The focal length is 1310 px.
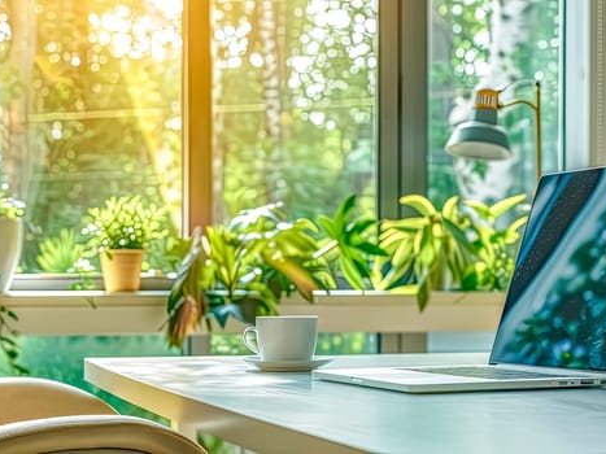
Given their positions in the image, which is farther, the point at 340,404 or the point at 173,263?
the point at 173,263

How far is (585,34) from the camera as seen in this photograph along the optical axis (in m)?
4.06

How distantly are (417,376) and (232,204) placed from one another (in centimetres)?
236

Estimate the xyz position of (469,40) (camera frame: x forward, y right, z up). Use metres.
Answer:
(4.16, 0.53, 0.59)

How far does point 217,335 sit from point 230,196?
42 centimetres

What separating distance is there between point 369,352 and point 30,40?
1.37m

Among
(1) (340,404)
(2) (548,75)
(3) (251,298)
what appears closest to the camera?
(1) (340,404)

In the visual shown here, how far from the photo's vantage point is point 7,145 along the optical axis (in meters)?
3.80

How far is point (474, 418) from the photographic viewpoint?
4.02 ft

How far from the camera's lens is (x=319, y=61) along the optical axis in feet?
13.4

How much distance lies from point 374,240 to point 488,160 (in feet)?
1.46

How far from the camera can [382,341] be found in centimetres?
399

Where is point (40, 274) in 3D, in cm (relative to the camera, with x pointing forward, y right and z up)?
(381, -76, -14)

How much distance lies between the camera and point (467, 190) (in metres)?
4.14

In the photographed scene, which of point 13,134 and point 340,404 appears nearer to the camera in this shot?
point 340,404

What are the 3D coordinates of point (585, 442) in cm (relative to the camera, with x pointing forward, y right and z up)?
(103, 22, -17)

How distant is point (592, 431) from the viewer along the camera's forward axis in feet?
3.67

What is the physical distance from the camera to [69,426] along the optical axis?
1.48 meters

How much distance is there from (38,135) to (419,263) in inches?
46.4

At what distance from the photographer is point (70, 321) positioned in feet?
11.6

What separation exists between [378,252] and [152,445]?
91.4 inches

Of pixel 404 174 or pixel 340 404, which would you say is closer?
pixel 340 404

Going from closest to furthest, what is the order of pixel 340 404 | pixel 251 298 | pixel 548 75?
1. pixel 340 404
2. pixel 251 298
3. pixel 548 75
